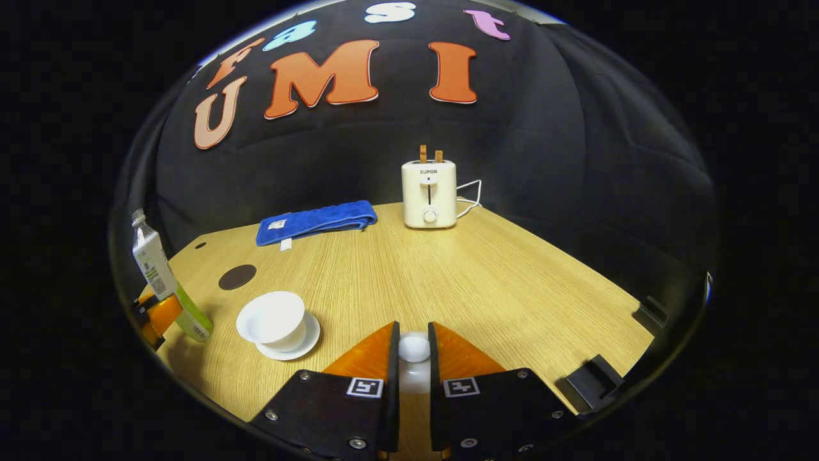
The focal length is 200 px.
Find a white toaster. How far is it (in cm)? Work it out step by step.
Pixel: (427, 178)
Endpoints: (403, 194), (455, 194)
Apparent span = 455 - 403 = 52 px
Actual span ≈ 11.9 cm
Depth = focal length · actual span / apparent span = 200 · 11.9 / 52 = 45.8 cm
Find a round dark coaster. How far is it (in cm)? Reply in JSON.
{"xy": [240, 274], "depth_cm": 29.7}
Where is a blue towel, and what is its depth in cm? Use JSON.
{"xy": [350, 215], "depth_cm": 51.8}
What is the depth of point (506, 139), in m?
0.643
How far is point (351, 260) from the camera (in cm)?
35.5
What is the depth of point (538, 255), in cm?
32.4
